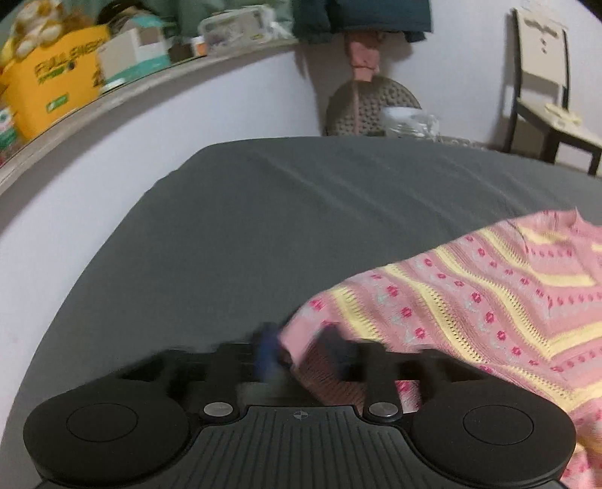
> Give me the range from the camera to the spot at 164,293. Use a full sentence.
As far as I can tell, the spot at 164,293 is 22.1 cm from the camera.
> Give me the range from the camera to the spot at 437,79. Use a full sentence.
As far as I can tell, the spot at 437,79 is 108.8 cm from the camera.
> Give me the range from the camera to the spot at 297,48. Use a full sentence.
As far as I can tell, the spot at 297,48 is 91.8 cm from the camera.
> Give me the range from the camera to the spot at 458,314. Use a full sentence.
As far as I can tell, the spot at 458,314 is 15.5 cm from the camera.
